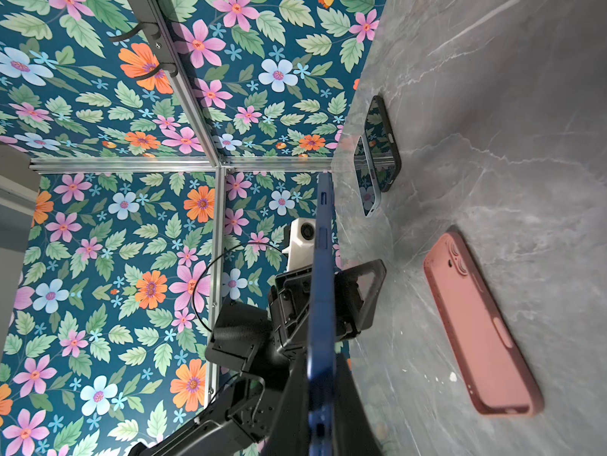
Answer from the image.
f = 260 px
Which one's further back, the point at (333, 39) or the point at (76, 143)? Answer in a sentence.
Of the point at (333, 39) and the point at (76, 143), the one farther from the camera is the point at (76, 143).
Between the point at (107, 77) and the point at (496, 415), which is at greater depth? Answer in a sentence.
Measured from the camera, the farther of the point at (107, 77) and the point at (496, 415) is the point at (107, 77).
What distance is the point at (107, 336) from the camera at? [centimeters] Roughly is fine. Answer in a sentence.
In camera coordinates, the point at (107, 336) has a depth of 76 cm.
